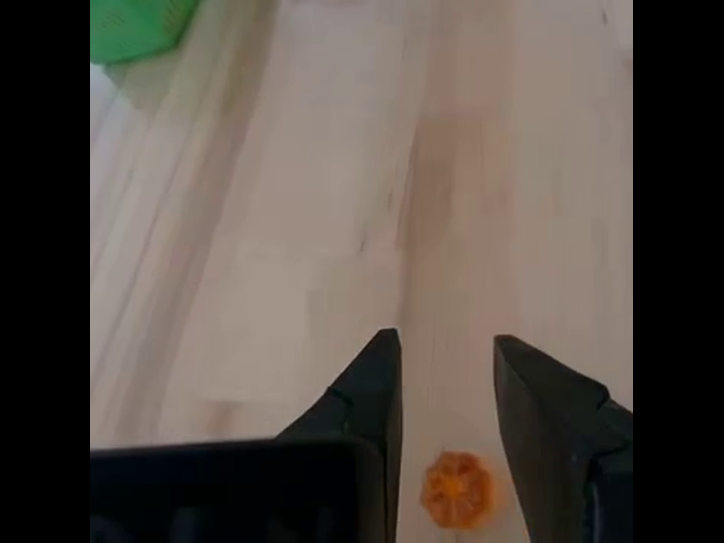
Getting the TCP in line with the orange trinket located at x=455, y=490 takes 0 centimeters left and 6 centimeters down.
